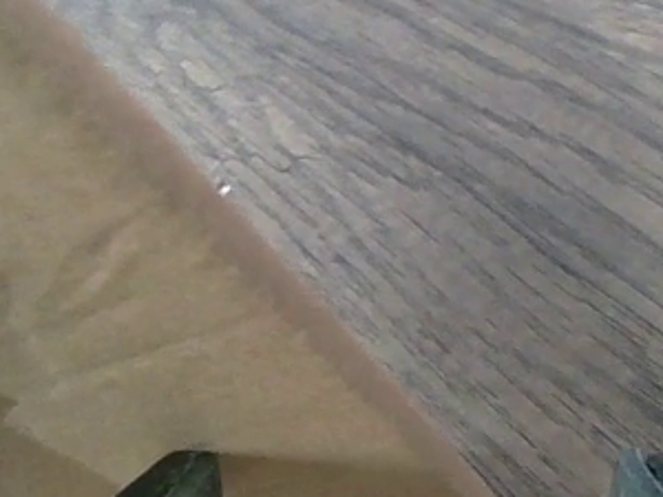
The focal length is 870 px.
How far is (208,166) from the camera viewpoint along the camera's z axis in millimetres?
233

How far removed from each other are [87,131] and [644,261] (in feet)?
0.419

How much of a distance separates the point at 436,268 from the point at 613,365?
44mm

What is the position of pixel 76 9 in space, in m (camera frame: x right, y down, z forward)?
(-0.090, -0.085, 0.309)

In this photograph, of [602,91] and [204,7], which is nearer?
[602,91]

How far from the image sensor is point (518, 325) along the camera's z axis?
0.169 m

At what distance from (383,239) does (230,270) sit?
12.0 cm

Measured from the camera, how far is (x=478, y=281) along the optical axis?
17.8 cm

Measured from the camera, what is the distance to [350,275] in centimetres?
19.4

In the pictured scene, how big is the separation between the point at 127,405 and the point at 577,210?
4.55 inches

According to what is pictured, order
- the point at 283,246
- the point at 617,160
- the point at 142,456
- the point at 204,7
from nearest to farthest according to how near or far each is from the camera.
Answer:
the point at 142,456
the point at 617,160
the point at 283,246
the point at 204,7

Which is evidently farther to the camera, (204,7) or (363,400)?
(204,7)

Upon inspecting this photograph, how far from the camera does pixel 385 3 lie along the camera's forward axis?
240 mm

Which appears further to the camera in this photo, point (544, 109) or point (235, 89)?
point (235, 89)

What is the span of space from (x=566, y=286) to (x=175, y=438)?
0.099 meters

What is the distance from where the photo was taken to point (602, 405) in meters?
0.154

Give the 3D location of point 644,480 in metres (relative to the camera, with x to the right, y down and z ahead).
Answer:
(0.032, 0.024, 0.087)

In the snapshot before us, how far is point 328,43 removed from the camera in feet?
0.790

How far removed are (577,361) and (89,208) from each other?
0.114m

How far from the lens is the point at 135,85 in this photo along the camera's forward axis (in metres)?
0.267

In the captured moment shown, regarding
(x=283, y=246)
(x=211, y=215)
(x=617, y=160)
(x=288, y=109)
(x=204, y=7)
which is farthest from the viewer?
(x=204, y=7)

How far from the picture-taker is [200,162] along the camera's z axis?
0.773 ft

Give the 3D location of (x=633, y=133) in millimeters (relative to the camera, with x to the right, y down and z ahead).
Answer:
(65, -25, 181)
